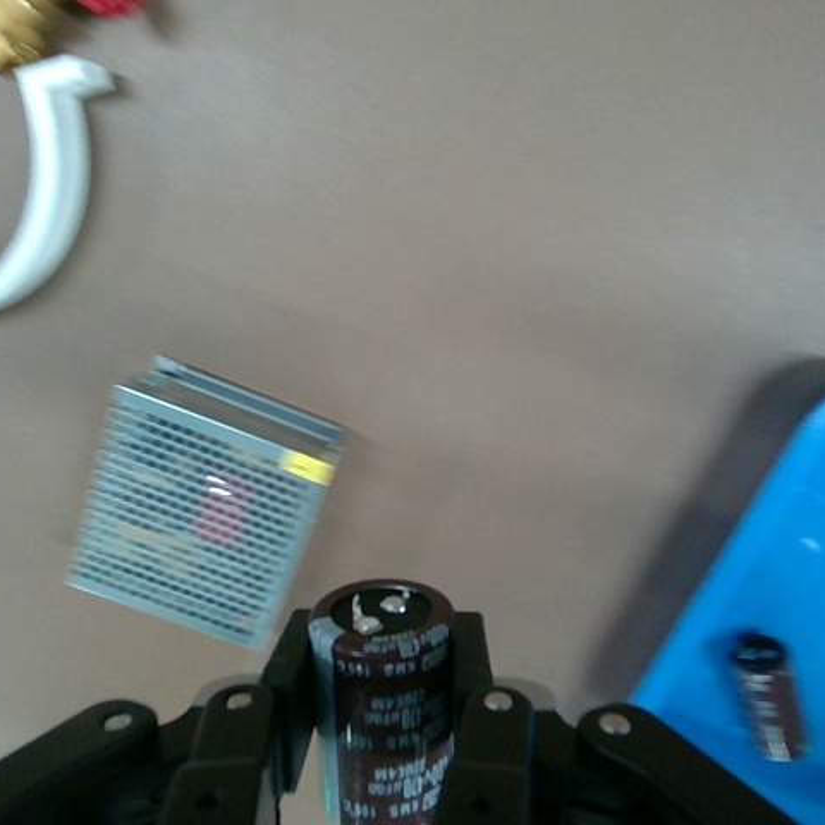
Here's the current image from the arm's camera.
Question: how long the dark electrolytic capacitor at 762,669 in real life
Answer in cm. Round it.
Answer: 7 cm

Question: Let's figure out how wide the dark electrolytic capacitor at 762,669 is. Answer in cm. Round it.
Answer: 3 cm

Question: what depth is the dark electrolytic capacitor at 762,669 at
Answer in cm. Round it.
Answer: 34 cm

